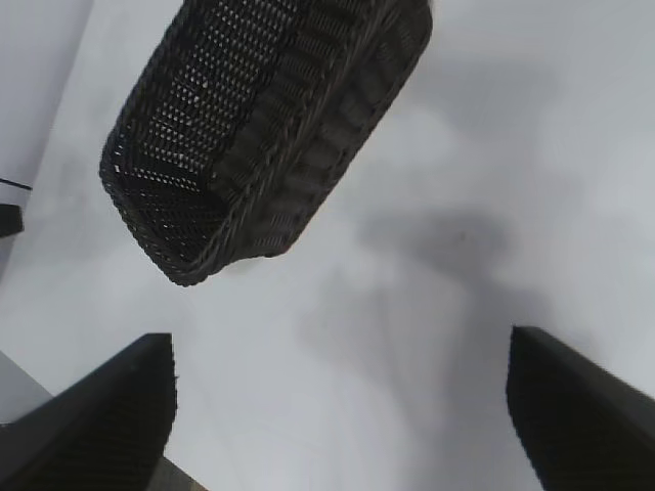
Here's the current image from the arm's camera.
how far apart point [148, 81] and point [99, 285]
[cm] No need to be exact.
27
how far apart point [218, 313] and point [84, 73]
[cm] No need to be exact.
49
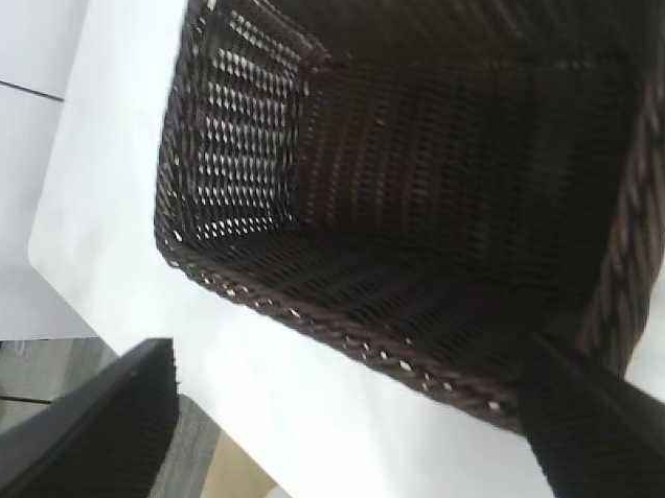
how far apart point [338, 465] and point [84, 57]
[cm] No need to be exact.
61
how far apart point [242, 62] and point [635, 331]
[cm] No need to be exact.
31
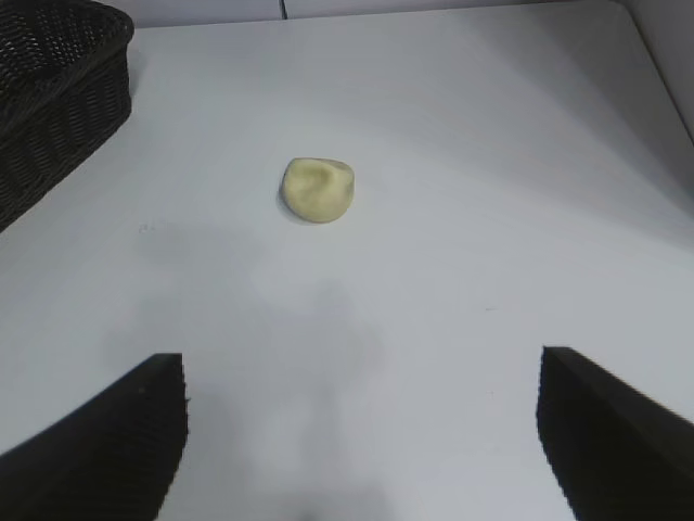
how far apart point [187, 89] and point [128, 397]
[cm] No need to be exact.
55
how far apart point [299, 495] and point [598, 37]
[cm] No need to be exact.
54
